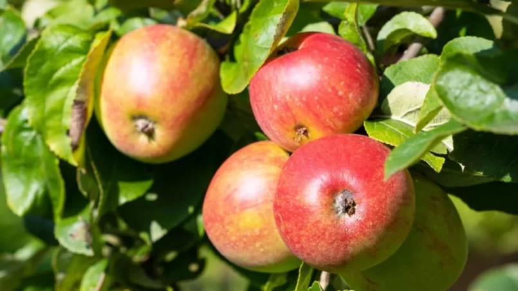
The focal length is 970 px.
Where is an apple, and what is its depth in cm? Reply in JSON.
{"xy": [343, 204], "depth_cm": 47.5}
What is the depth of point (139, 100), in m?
0.564
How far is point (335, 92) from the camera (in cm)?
50.8
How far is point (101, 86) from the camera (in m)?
0.586
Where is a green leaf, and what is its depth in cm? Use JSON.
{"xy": [56, 84], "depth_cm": 60.4}
